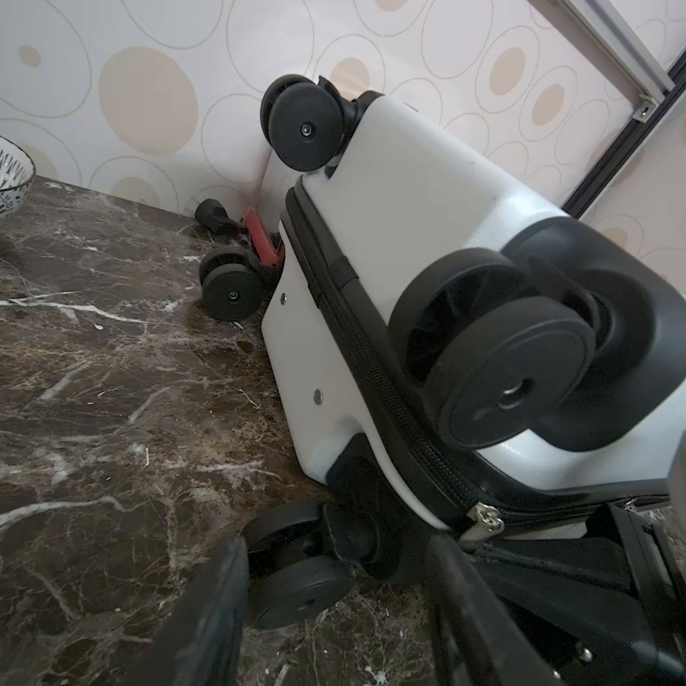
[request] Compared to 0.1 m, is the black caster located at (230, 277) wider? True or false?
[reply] False
